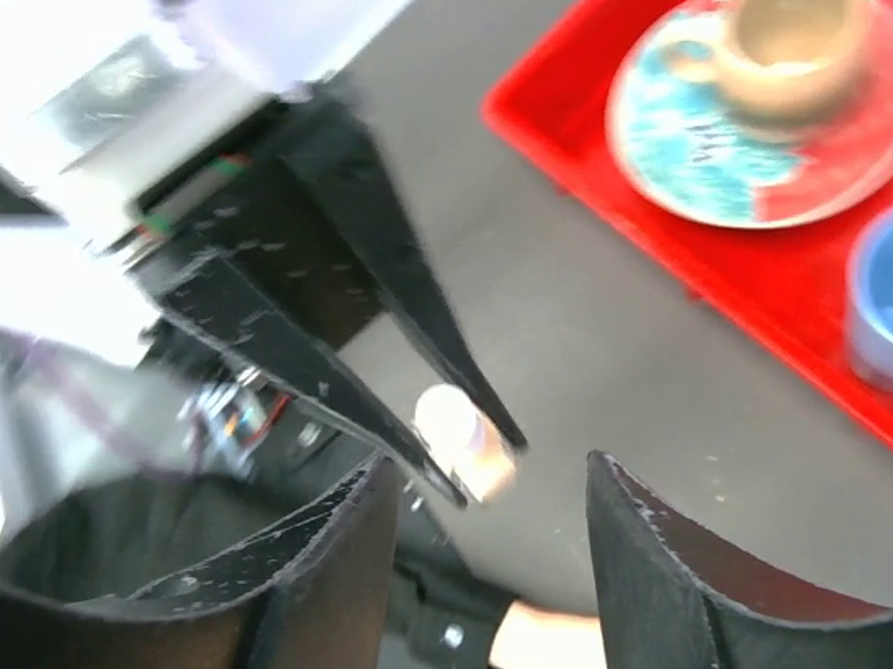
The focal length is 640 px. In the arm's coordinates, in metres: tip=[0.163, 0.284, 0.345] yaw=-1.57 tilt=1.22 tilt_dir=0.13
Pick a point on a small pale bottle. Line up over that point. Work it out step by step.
Small pale bottle: at (466, 445)
Spot straight below the gripper: (648, 548)
Gap right in the picture ≈ -0.021 m
Gap up in the picture ≈ 0.013 m
Picture right, in the arm's axes = (cos(yaw), sin(yaw)) = (cos(-1.57), sin(-1.57)) = (0.001, -1.000)
Picture up, in the arm's axes = (-sin(yaw), cos(yaw)) = (1.000, 0.001)
Move = gap right * picture right + gap up * picture up = -0.021 * (0.001, -1.000) + 0.013 * (1.000, 0.001) = (0.013, 0.021) m
Goal = tip + move = (0.163, 0.284) + (0.013, 0.021) = (0.176, 0.305) m
Distance to move = sqrt(0.013^2 + 0.021^2) = 0.025 m
Lined up before moving (within 0.02 m)? 0.025 >= 0.02, so no
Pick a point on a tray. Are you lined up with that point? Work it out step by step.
Tray: at (776, 280)
Spot straight below the gripper: (648, 548)
Gap right in the picture ≈ 0.105 m
Gap up in the picture ≈ 0.187 m
Picture right, in the arm's axes = (cos(yaw), sin(yaw)) = (cos(-1.57), sin(-1.57)) = (0.001, -1.000)
Picture up, in the arm's axes = (-sin(yaw), cos(yaw)) = (1.000, 0.001)
Move = gap right * picture right + gap up * picture up = 0.105 * (0.001, -1.000) + 0.187 * (1.000, 0.001) = (0.187, -0.105) m
Goal = tip + move = (0.163, 0.284) + (0.187, -0.105) = (0.350, 0.179) m
Distance to move = sqrt(0.187^2 + (-0.105)^2) = 0.214 m
Lined up (within 0.02 m)? 0.214 >= 0.02, so no
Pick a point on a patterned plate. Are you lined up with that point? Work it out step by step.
Patterned plate: at (674, 138)
Spot straight below the gripper: (648, 548)
Gap right in the picture ≈ 0.043 m
Gap up in the picture ≈ 0.311 m
Picture right, in the arm's axes = (cos(yaw), sin(yaw)) = (cos(-1.57), sin(-1.57)) = (0.001, -1.000)
Picture up, in the arm's axes = (-sin(yaw), cos(yaw)) = (1.000, 0.001)
Move = gap right * picture right + gap up * picture up = 0.043 * (0.001, -1.000) + 0.311 * (1.000, 0.001) = (0.311, -0.043) m
Goal = tip + move = (0.163, 0.284) + (0.311, -0.043) = (0.474, 0.241) m
Distance to move = sqrt(0.311^2 + (-0.043)^2) = 0.314 m
Lined up (within 0.02 m)? 0.314 >= 0.02, so no
